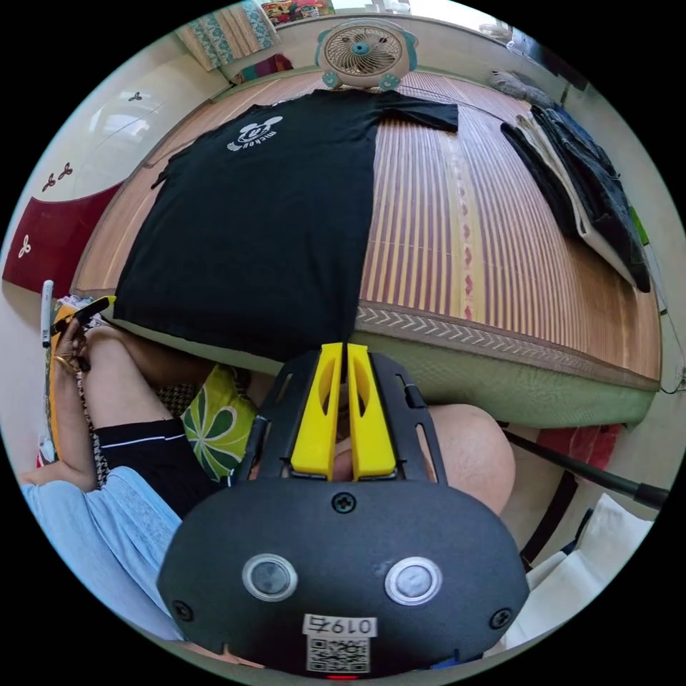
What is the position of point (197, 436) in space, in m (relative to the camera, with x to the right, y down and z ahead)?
(-0.380, 0.240, 0.418)

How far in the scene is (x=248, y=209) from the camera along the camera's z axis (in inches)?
11.88

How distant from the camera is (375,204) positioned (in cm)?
26.4

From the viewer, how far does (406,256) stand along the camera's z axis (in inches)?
9.68

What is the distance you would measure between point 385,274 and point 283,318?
0.15 metres

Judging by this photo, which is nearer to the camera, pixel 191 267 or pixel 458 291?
pixel 458 291

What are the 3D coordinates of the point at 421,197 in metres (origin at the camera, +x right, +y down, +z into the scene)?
(0.127, -0.232, 0.252)

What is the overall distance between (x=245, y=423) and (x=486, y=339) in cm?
49.3

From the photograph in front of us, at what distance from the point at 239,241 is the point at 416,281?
29.5 centimetres

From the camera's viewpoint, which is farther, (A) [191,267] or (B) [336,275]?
(A) [191,267]

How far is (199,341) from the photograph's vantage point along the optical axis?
32.1cm

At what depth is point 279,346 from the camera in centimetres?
28.8

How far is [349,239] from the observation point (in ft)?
0.85

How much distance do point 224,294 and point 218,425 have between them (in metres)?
0.32

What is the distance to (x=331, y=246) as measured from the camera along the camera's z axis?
26.4 cm

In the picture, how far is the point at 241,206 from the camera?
0.31m

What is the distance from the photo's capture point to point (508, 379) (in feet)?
0.69

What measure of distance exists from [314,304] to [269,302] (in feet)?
0.23

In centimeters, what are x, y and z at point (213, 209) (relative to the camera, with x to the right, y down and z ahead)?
(-27.5, -29.1, 32.0)

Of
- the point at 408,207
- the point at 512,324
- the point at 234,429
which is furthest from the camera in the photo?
the point at 234,429

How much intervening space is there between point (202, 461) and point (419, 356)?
22.16 inches

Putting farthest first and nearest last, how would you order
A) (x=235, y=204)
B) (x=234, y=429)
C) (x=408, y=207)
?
(x=234, y=429) → (x=235, y=204) → (x=408, y=207)

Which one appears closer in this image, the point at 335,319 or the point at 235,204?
the point at 335,319
